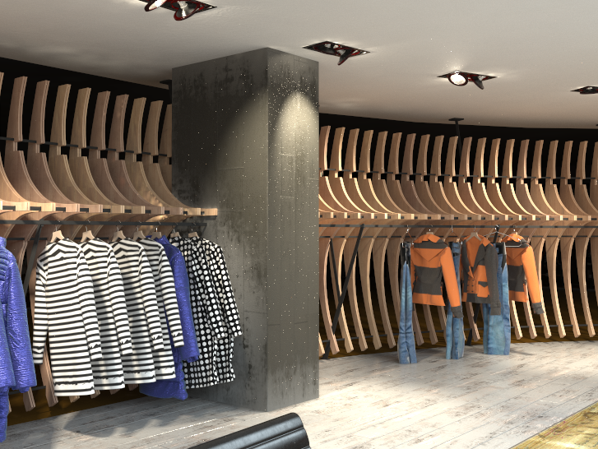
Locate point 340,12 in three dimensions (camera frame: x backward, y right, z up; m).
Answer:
(-4.69, 0.27, 1.37)

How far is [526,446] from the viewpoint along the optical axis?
2082 millimetres

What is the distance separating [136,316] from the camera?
5.11 m

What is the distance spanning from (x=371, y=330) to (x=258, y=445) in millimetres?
6382

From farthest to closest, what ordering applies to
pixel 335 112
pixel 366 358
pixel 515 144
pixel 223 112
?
pixel 515 144 > pixel 335 112 > pixel 366 358 > pixel 223 112

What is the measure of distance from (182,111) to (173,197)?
74 centimetres

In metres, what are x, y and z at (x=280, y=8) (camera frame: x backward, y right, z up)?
(-4.60, -0.12, 1.37)

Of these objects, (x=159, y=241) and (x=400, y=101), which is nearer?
(x=159, y=241)

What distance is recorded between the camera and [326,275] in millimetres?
21587

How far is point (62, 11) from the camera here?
4643 millimetres

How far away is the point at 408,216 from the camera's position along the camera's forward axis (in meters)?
7.61

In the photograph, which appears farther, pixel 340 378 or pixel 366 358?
pixel 366 358

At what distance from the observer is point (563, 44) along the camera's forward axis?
5.51m

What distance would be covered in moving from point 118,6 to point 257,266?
214cm

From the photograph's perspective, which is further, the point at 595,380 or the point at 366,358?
the point at 366,358

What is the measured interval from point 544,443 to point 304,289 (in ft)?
12.5

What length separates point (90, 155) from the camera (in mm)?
6035

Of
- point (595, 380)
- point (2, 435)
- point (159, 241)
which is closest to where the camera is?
point (2, 435)

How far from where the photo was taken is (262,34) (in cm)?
519

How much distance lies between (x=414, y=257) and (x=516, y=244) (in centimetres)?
121

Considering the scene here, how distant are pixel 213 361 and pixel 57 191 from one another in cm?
171

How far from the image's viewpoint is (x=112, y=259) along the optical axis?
192 inches

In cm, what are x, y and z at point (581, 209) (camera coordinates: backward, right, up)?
(-925, 357, 19)
